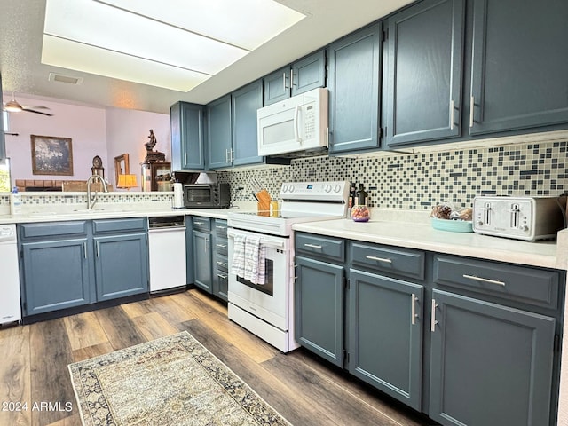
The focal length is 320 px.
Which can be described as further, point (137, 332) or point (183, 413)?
point (137, 332)

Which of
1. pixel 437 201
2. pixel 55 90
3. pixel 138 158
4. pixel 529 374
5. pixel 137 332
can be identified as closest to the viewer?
pixel 529 374

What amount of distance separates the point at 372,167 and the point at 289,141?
650 millimetres

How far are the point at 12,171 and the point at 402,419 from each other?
962 cm

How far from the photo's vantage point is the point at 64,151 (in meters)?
8.38

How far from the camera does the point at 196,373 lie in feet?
6.28

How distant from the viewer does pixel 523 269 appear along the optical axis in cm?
113

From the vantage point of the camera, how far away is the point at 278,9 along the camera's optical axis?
6.52 ft

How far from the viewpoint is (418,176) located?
211 cm

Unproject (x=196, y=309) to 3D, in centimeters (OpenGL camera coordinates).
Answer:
(-81, -89, -299)

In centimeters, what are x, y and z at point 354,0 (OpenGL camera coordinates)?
(38, 114, -173)

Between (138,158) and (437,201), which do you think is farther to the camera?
(138,158)

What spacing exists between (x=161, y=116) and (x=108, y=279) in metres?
3.59

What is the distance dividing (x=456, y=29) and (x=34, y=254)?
333 centimetres

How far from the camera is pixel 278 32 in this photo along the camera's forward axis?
215 cm

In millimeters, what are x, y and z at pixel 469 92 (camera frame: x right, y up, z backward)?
(893, 580, -1562)

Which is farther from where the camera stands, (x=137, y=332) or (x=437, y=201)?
(x=137, y=332)

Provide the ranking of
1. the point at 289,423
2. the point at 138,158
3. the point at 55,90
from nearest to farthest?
the point at 289,423 → the point at 55,90 → the point at 138,158

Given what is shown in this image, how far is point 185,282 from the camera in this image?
350cm

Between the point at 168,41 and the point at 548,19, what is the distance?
227 centimetres

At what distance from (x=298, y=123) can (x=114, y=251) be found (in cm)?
209

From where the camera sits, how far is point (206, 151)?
385 centimetres

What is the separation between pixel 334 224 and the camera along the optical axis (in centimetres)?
209
